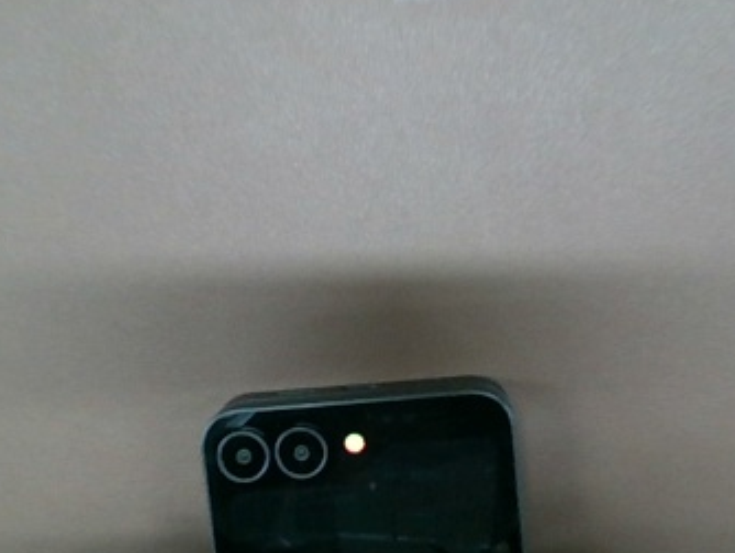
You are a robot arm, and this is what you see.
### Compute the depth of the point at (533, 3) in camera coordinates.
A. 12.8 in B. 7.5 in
B

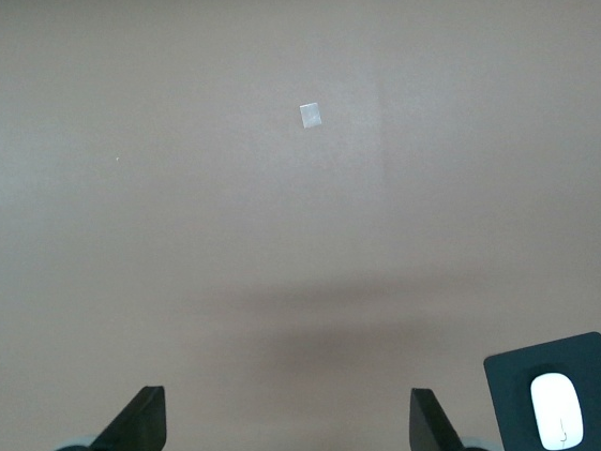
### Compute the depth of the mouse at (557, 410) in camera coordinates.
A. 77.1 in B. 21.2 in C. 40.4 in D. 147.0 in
B

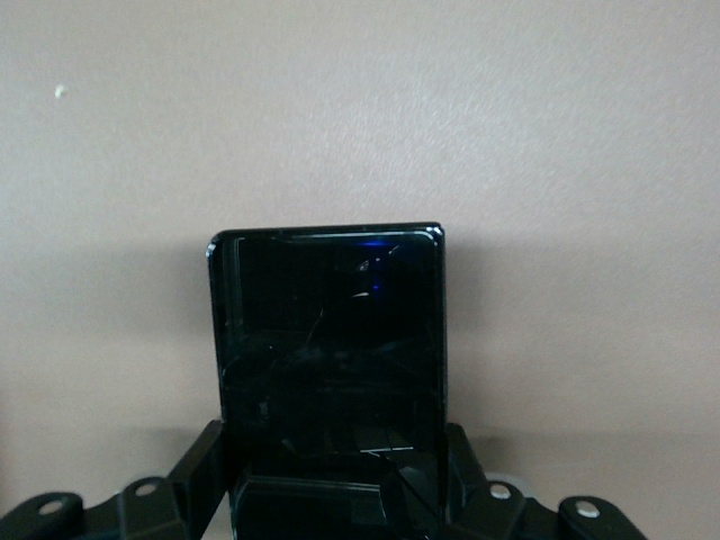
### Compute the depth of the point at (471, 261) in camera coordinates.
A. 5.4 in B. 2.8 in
A

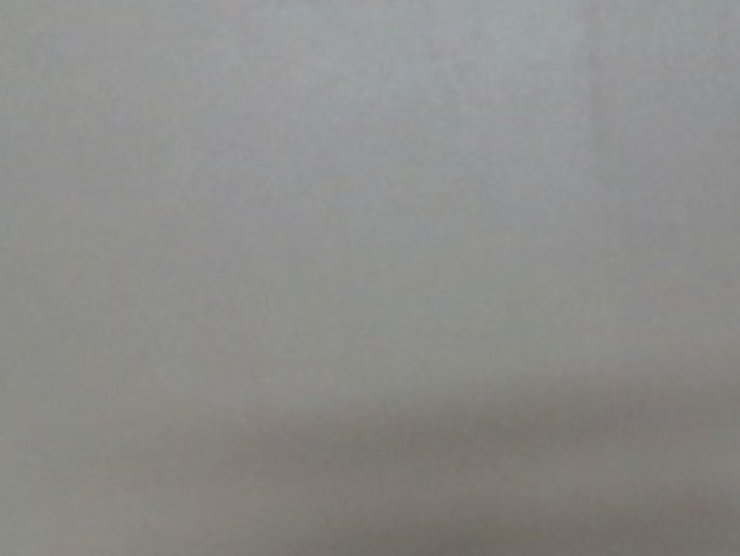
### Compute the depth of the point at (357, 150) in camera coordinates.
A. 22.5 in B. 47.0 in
A

